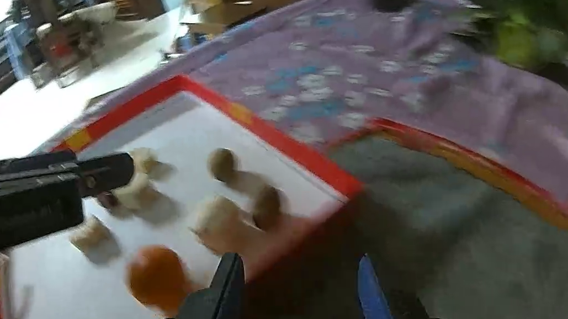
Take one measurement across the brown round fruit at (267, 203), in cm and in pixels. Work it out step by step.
Actual size ≈ 2.7 cm
Endpoints: (265, 230), (269, 185)
Size in the image = √((269 - 265)² + (230 - 185)²) = 45 px
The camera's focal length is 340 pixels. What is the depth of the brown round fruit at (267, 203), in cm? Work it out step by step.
Depth = focal length · actual size / size in the image = 340 · 2.7 / 45 = 20.4 cm
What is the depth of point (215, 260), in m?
0.195
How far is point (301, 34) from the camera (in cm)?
42.8
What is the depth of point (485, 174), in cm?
21.1
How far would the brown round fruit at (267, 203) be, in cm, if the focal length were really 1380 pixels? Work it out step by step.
Depth = focal length · actual size / size in the image = 1380 · 2.7 / 45 = 82.8 cm
